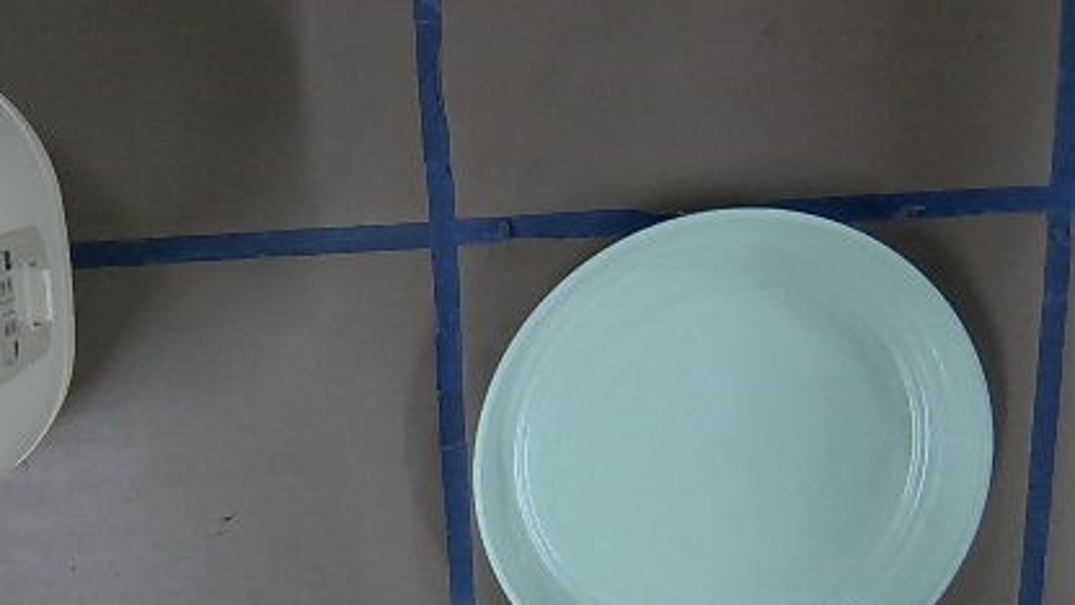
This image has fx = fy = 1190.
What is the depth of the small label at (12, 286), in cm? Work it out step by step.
Physical size: about 4.1 cm
Opposite edges: (7, 233), (20, 367)
Apparent size = sqrt((20 - 7)^2 + (367 - 233)^2) = 135 px
Depth = focal length * physical size / apparent size = 1190 * 4.1 / 135 = 36.1 cm
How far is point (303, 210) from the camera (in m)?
0.454
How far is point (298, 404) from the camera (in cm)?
47.4
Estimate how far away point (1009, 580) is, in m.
0.497
